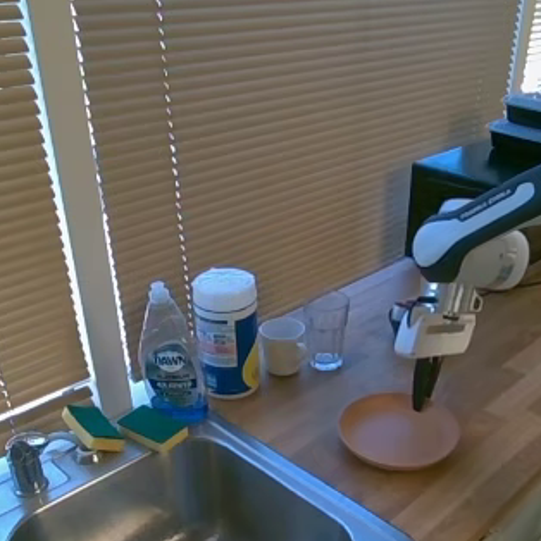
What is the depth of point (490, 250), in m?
0.974
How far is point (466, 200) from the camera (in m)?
1.061
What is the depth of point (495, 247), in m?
0.978
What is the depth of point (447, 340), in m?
1.141
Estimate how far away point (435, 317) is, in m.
1.088
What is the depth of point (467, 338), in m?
1.196
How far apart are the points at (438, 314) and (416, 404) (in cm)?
16.2
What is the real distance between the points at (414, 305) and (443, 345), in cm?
11.4
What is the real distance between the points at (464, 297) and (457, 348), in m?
0.119
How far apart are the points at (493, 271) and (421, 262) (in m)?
0.106
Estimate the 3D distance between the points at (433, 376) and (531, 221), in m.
0.362
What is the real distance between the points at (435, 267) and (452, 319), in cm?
17.0
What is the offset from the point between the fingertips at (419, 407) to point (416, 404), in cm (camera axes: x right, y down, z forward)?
-0.8, -0.7, -1.1
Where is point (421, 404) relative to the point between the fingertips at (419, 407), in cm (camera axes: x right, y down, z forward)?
-0.1, -0.7, -1.8
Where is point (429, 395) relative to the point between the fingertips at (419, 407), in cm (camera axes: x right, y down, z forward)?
1.6, -2.1, -0.7
